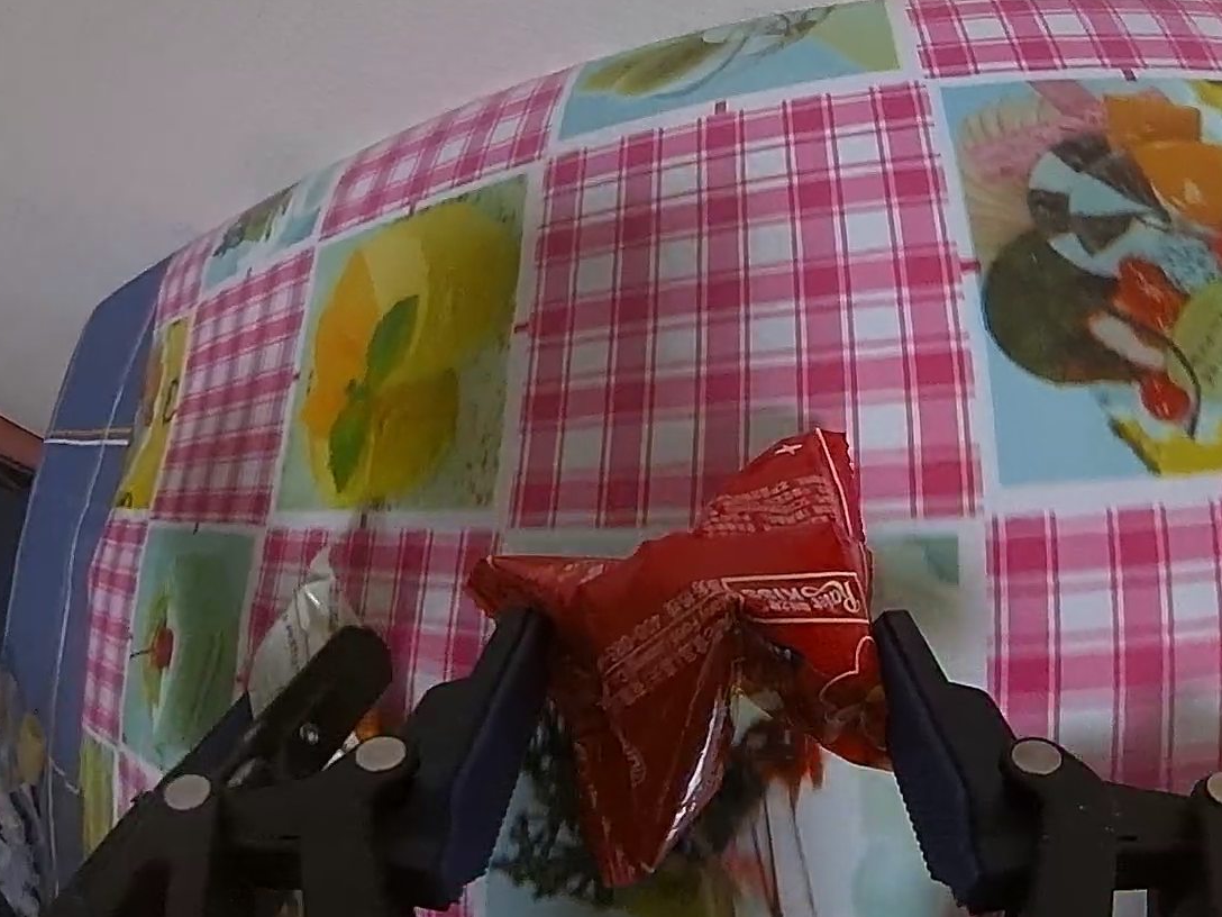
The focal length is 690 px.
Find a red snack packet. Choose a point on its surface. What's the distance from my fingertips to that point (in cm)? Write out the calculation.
Where the fingertips would meet: at (704, 627), depth ≈ 12.9 cm
Red snack packet: at (753, 602), depth ≈ 9.6 cm
Ahead = object depth - fingertip depth = 9.6 - 12.9 = -3.3 cm
Right of the fingertips ≈ 0.7 cm
Down from the fingertips ≈ -1.3 cm
Total distance = √(ahead² + right² + down²) = √((-3.3)² + 0.7² + (-1.3)²) = 3.6 cm
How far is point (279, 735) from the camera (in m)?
0.11
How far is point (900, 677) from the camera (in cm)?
9.5
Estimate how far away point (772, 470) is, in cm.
11.8
